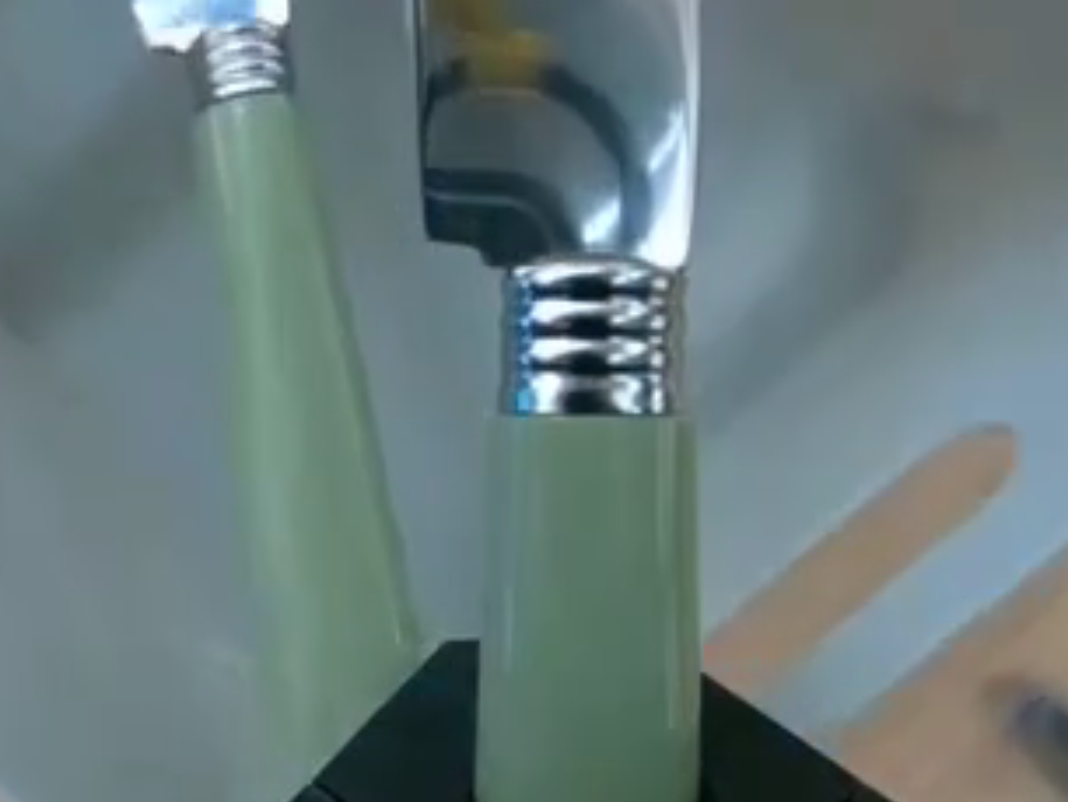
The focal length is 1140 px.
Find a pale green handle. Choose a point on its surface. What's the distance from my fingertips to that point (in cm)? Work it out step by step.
Where the fingertips would meet: pixel (564, 699), depth ≈ 11.0 cm
Pale green handle: pixel (586, 719), depth ≈ 7.2 cm
Forward = object depth - fingertip depth = 7.2 - 11.0 = -3.8 cm
Right of the fingertips ≈ -0.2 cm
Down from the fingertips ≈ -0.5 cm
Total distance = sqrt(forward^2 + right^2 + down^2) = sqrt((-3.8)^2 + (-0.2)^2 + (-0.5)^2) = 3.8 cm
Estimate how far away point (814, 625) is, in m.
0.189
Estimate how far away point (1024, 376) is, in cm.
18.0
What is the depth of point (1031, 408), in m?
0.181
